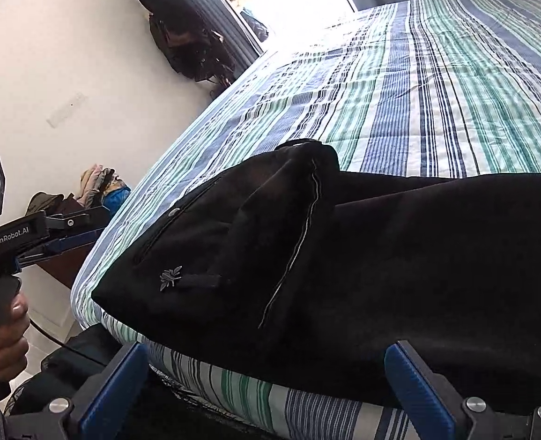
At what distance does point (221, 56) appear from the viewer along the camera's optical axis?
2.265m

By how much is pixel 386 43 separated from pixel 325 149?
682 mm

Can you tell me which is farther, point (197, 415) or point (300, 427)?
point (197, 415)

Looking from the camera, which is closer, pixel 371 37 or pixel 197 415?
pixel 197 415

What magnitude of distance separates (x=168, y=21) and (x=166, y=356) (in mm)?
2626

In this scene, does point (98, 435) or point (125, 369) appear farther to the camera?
point (125, 369)

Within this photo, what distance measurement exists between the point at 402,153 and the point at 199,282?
248 mm

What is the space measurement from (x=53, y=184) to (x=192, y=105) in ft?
4.772

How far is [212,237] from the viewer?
0.211m

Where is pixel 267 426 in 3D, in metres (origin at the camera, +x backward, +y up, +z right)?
(-0.181, -0.158, -0.002)

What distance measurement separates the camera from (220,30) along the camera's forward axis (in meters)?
2.294

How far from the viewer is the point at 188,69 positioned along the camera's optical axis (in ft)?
7.610

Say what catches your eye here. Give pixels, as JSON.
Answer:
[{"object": "pants", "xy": [424, 266]}]

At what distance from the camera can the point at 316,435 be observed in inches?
5.94

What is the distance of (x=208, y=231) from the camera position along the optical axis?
0.216 meters

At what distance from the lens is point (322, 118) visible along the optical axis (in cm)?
45.6

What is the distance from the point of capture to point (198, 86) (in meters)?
2.558

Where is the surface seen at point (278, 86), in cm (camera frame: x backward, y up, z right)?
(-74.7, 37.5, 2.3)
